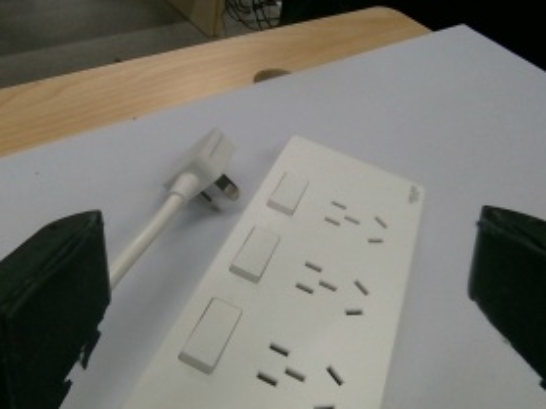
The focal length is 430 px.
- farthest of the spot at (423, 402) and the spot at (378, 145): The spot at (378, 145).
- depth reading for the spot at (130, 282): 0.200 m.
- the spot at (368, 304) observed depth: 0.190 m.
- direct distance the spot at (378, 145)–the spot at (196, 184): 0.154 m.
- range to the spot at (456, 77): 0.402 m.
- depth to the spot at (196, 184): 0.213 m.
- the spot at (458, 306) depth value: 0.230 m.
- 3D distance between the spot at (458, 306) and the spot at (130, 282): 0.170 m.
